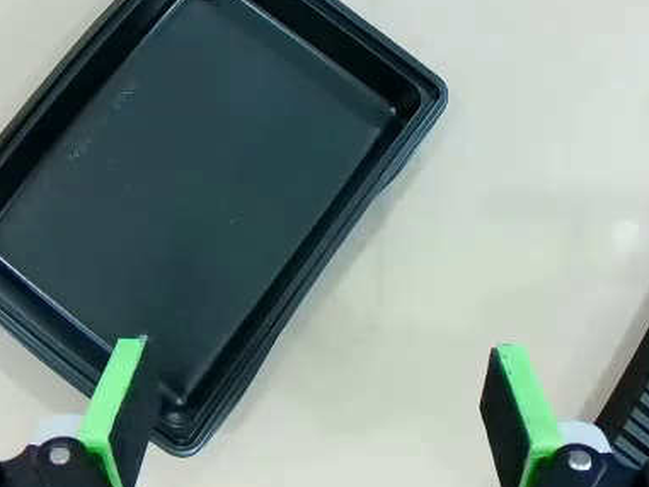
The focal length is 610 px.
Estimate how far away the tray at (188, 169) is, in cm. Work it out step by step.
Physical span ≈ 13.3 cm
Opposite edges: (51, 76), (316, 276)
Span in the image = √((316 - 51)² + (276 - 76)²) = 332 px
Distance from the camera = focal length · physical span / span in the image = 610 · 13.3 / 332 = 24.4 cm
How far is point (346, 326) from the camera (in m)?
0.263
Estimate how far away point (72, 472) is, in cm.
9.8
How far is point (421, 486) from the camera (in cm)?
25.6
